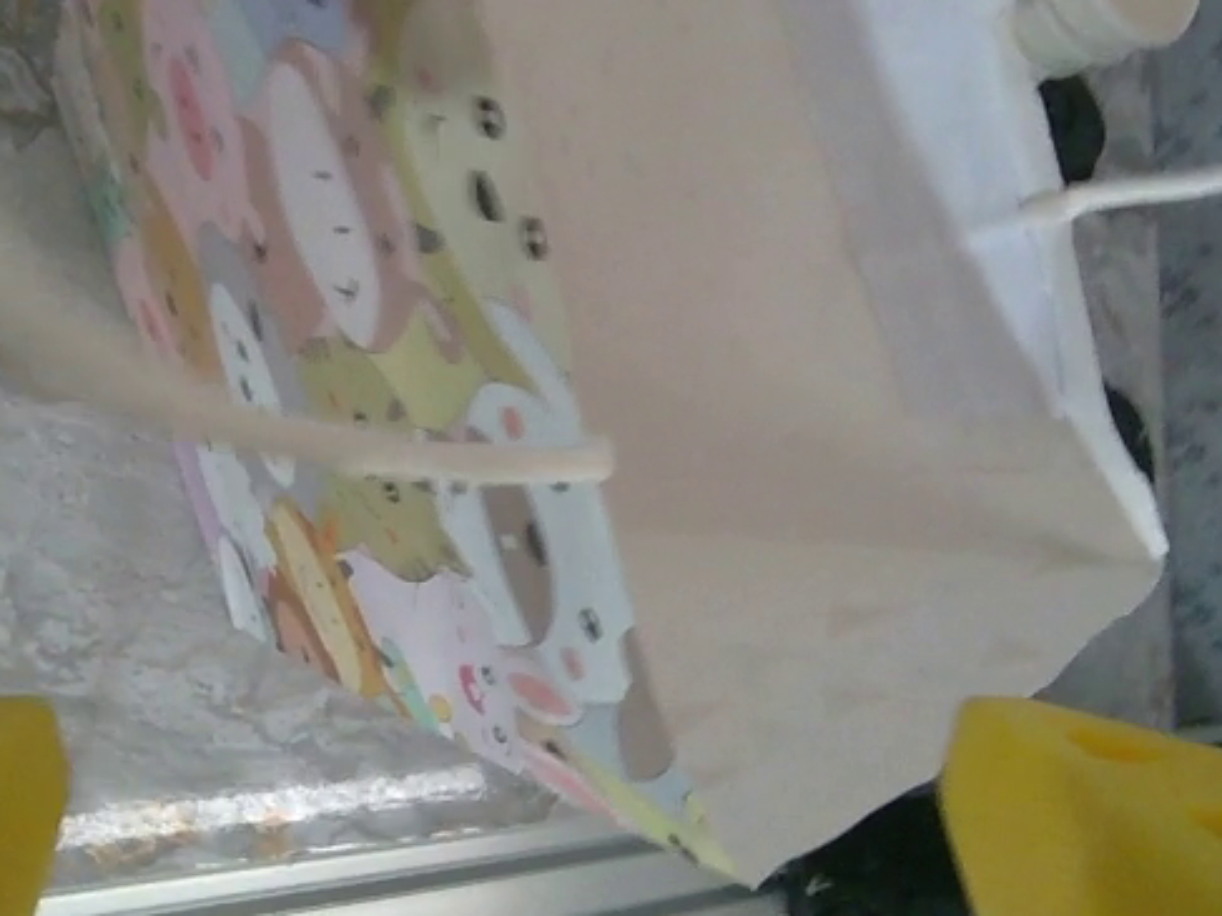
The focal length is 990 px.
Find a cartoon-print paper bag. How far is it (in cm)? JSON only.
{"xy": [774, 242], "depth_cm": 25.3}
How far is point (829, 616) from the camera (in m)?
0.211
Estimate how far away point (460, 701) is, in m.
0.191
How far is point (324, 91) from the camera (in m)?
0.156
